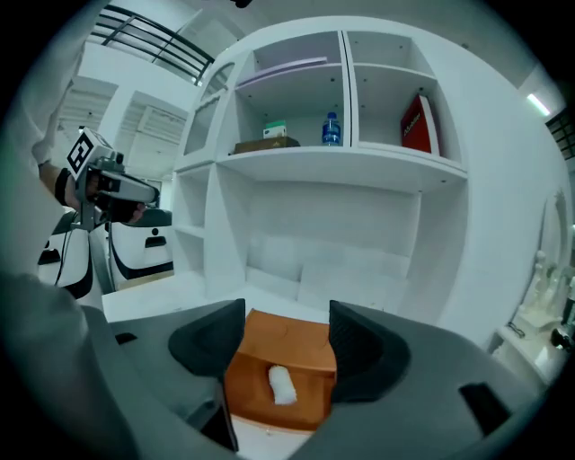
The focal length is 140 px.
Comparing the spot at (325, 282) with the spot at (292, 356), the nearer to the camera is the spot at (292, 356).
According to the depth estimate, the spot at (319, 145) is 49.5 centimetres from the camera.
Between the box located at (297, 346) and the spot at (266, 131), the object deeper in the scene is the spot at (266, 131).
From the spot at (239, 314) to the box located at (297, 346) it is 27.1 centimetres.
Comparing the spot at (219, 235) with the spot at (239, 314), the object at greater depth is the spot at (219, 235).
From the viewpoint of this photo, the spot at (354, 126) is 23.9 centimetres away.
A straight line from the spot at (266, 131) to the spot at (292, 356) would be 60.7 centimetres long.
